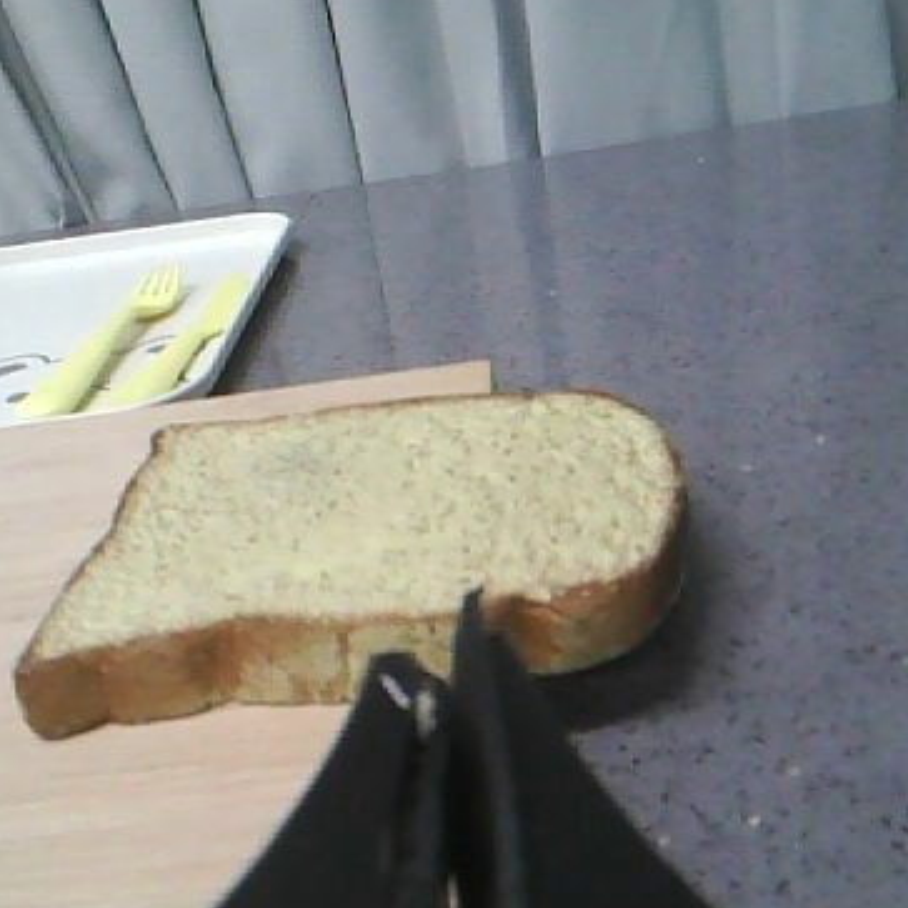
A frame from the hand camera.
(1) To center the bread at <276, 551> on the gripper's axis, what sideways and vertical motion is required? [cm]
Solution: Left by 3.8 cm / down by 6.0 cm
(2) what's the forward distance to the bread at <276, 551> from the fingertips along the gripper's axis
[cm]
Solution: 15.4 cm
